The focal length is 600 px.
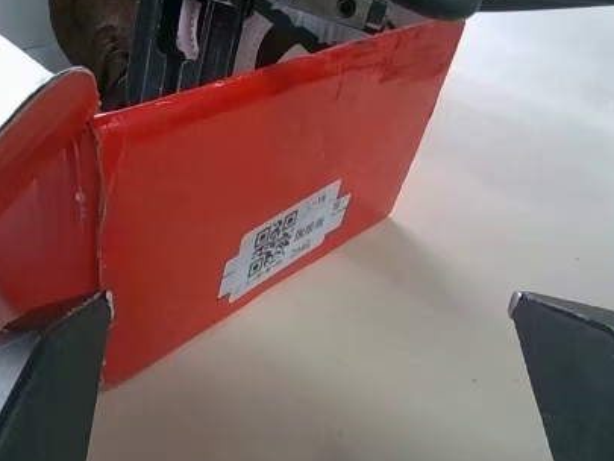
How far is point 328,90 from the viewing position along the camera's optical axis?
0.144 m

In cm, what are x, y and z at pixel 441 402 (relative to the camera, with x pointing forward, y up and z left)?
(15.8, -4.6, -3.6)

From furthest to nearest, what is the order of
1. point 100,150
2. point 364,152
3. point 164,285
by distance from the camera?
point 364,152, point 164,285, point 100,150

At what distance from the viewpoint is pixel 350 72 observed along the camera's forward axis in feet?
0.481

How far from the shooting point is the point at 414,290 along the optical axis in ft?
0.635

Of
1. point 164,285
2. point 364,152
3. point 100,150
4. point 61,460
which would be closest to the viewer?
point 61,460

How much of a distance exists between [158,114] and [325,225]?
3.40 inches

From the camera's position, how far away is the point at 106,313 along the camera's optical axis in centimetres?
9.0

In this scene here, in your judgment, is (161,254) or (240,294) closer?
(161,254)

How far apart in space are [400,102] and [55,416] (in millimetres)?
134

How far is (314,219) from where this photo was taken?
175 mm

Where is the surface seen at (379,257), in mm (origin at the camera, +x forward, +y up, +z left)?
(203, -9, -24)

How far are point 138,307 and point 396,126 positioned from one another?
3.79 inches

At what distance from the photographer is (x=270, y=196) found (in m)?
0.149

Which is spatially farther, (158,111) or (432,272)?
(432,272)

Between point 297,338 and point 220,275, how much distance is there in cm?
3.1

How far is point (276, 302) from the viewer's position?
17.6 centimetres

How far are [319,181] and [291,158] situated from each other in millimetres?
19

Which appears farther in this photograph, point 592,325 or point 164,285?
point 164,285

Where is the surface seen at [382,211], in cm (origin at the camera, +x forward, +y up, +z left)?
(21.7, 0.6, -2.7)

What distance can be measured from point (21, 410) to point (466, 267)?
0.169 m

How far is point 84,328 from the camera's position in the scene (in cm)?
8.2

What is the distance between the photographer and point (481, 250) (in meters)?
0.217
